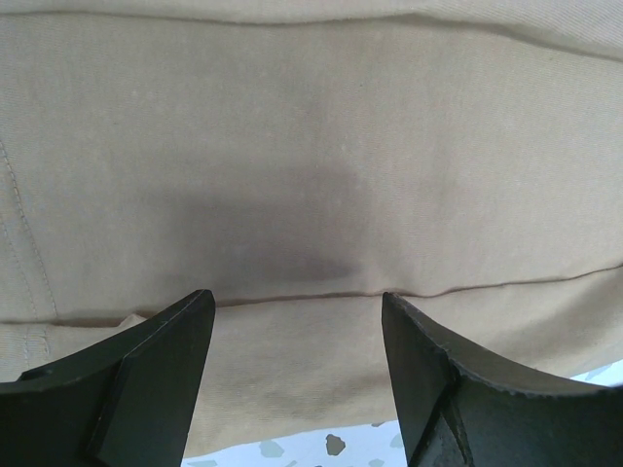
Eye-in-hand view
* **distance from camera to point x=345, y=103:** 14 centimetres.
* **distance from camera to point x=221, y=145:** 13 centimetres.
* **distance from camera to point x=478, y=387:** 6 centimetres.
